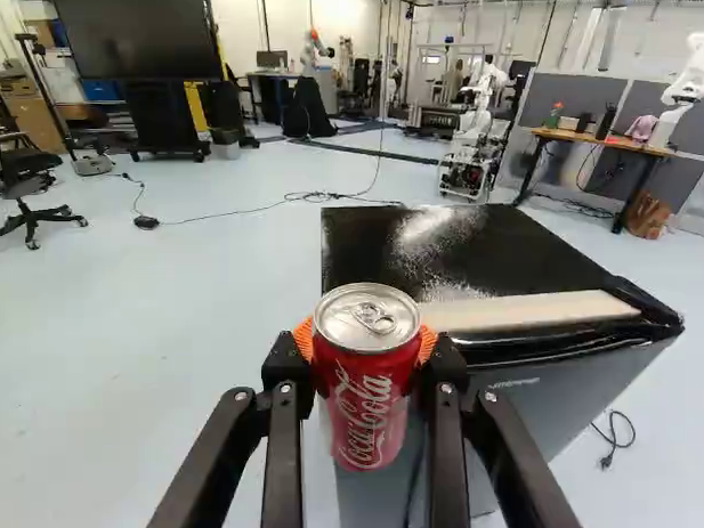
Tell me the distance between the spot at pixel x=663, y=40 and the pale strip at x=529, y=310. 28.1 ft
Tell me the distance between the spot at pixel x=418, y=123 and the spot at pixel x=172, y=116. 14.3 ft
Tell me the distance between the spot at pixel x=364, y=122 and the spot at pixel x=526, y=137. 16.7 ft
